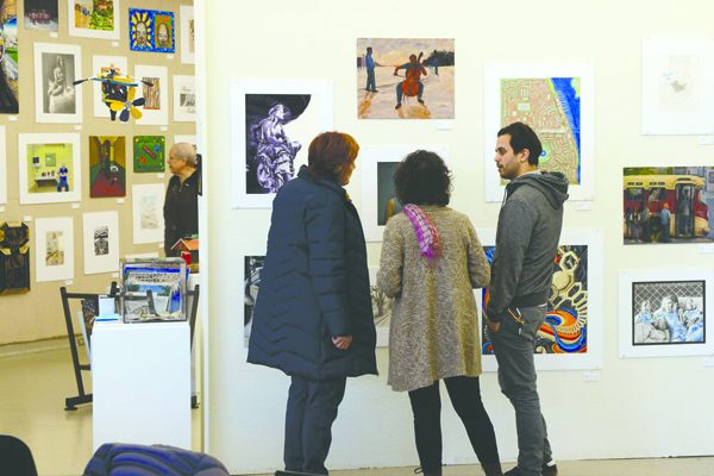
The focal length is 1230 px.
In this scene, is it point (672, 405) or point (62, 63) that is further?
point (62, 63)

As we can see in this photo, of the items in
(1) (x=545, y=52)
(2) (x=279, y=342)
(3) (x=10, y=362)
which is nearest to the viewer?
(2) (x=279, y=342)

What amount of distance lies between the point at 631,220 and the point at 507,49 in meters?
1.19

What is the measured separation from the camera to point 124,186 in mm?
11305

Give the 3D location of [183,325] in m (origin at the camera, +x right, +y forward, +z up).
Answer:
(-0.86, 6.09, -0.43)

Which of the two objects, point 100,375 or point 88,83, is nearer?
point 100,375

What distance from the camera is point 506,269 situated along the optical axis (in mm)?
5930

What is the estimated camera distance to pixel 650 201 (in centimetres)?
696

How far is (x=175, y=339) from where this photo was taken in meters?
6.07

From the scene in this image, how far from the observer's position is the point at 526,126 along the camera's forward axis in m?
6.10

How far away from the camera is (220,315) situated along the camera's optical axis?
6.69 metres

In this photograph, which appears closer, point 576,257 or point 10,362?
point 576,257

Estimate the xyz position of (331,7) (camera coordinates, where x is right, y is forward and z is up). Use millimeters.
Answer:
(-138, 6652, 1243)

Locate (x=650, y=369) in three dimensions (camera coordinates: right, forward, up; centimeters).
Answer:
(166, 698, -75)

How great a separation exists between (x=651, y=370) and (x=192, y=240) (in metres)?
3.41

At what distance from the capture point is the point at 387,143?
673 centimetres

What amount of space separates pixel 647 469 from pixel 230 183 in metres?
2.77

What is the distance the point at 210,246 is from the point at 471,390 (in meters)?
1.67

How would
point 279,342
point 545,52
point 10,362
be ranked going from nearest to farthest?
1. point 279,342
2. point 545,52
3. point 10,362

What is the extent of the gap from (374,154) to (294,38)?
0.75 m

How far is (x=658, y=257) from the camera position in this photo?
6984 millimetres

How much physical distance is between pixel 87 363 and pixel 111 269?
146 cm

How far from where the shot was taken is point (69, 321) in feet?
28.1
